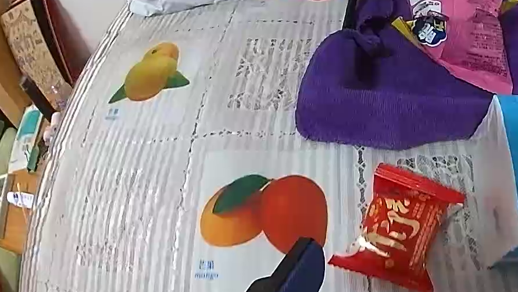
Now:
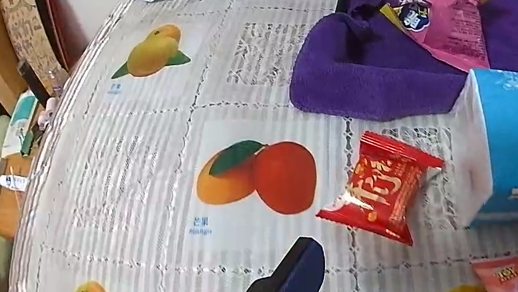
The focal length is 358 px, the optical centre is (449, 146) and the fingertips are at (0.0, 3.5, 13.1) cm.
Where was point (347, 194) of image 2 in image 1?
[362, 239]
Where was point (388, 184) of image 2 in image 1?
[406, 227]
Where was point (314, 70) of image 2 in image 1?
[321, 96]
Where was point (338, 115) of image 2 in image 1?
[349, 144]
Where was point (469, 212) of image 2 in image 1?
[493, 252]
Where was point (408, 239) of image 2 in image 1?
[428, 286]
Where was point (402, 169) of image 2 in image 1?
[420, 210]
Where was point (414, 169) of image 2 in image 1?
[433, 209]
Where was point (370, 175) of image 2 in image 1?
[386, 217]
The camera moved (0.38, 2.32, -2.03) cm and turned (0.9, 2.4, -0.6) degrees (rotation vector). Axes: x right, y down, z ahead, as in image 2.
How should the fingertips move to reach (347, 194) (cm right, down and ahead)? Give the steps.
Match in image 1: (362, 239)
Lens distortion: small
Without the rotation = (362, 239) rotated by (-0.9, -2.4, 0.6) degrees = (345, 245)
Disparity in y = 245 - 194 = 51 px
Pixels from centre = 245 - 146 = 99 px
Depth = (focal length * move down - pixels from centre * move ahead) / disparity = (358 * 2.32 - 99 * (-2.03)) / 51 = (830.56 - (-200.97)) / 51 = 1031.53 / 51 = 20.2 cm
Right of the camera: about -5.9 cm
Down from the camera: about 2.8 cm
Offset = (right, down, depth) - fingertips = (-5.9, 2.8, 20.2) - (0.0, 3.5, 13.1) = (-5.9, -0.7, 7.1) cm
Would closing now pinch that exact spot? no
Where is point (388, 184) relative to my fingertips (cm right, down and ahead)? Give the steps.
Match in image 1: (406, 227)
Lens distortion: small
Without the rotation = (406, 227) rotated by (-0.9, -2.4, 0.6) degrees = (390, 233)
Disparity in y = 233 - 184 = 49 px
Pixels from centre = 233 - 146 = 87 px
Depth = (focal length * move down - pixels from centre * move ahead) / disparity = (358 * 2.32 - 87 * (-2.03)) / 49 = (830.56 - (-176.61)) / 49 = 1007.17 / 49 = 20.6 cm
Right of the camera = (x - centre x) * depth / focal length = (388 - 449) * 20.6 / 358 = -3.5 cm
Down from the camera = (y - centre y) * depth / focal length = (184 - 146) * 20.6 / 358 = 2.2 cm
Offset = (right, down, depth) - fingertips = (-3.5, 2.2, 20.6) - (0.0, 3.5, 13.1) = (-3.5, -1.3, 7.5) cm
Would closing now pinch that exact spot? no
